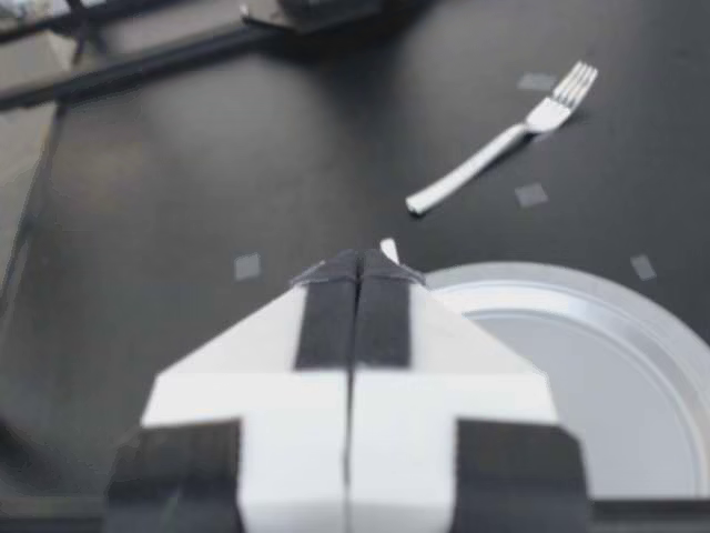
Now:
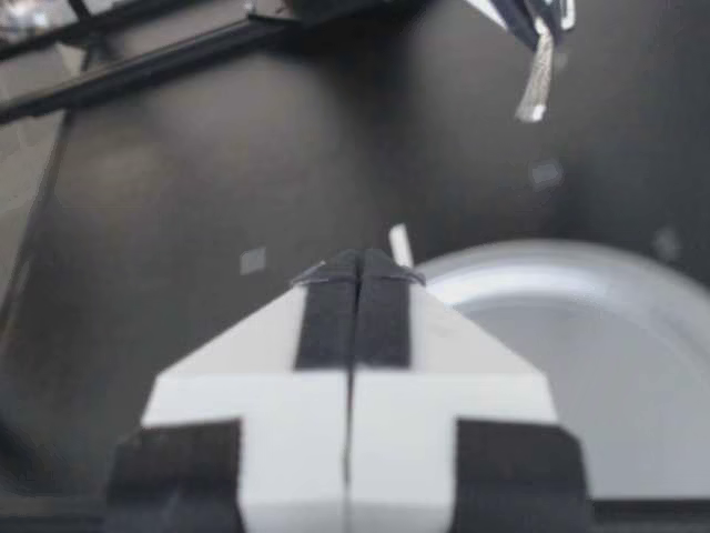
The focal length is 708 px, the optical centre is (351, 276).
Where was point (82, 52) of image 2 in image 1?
[73, 44]
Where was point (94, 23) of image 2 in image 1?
[86, 15]
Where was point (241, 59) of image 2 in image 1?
[235, 60]
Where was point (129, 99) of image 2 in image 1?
[122, 95]
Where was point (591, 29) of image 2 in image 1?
[578, 51]
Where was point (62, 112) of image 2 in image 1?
[54, 105]
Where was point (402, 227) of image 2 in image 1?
[391, 240]
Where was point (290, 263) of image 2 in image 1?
[283, 271]
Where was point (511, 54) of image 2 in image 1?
[501, 72]
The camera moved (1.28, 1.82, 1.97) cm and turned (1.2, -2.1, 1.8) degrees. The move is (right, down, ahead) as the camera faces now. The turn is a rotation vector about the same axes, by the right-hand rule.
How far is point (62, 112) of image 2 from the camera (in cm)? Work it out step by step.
In image 1: (54, 105)
Lens distortion: small
With the camera's turn undone = (54, 105) rotated by (-1.2, 2.1, -1.8) degrees = (80, 132)
Disparity in y = 132 - 112 = 20 px
Pixels from centre = 132 - 276 = -144 px
Depth = (focal length * move down - pixels from centre * move ahead) / disparity = (708 * 1.82 - (-144) * 1.97) / 20 = (1288.56 - (-283.68)) / 20 = 1572.24 / 20 = 78.6 cm
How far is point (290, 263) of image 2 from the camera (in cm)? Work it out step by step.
In image 1: (283, 271)
Lens distortion: small
With the camera's turn undone = (283, 271) rotated by (-1.2, 2.1, -1.8) degrees = (309, 288)
Disparity in y = 288 - 263 = 25 px
Pixels from centre = 288 - 276 = 12 px
Depth = (focal length * move down - pixels from centre * move ahead) / disparity = (708 * 1.82 - 12 * 1.97) / 25 = (1288.56 - 23.64) / 25 = 1264.92 / 25 = 50.6 cm
